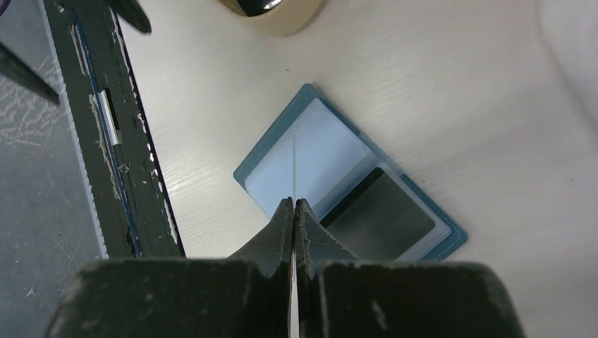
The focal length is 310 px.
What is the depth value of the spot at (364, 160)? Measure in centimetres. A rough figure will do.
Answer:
22 centimetres
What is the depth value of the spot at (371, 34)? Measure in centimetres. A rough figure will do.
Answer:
22 centimetres
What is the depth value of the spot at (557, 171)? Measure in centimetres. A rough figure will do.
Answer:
18 centimetres
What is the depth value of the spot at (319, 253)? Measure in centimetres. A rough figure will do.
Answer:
8 centimetres
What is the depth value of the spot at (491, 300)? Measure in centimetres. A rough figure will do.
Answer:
3 centimetres
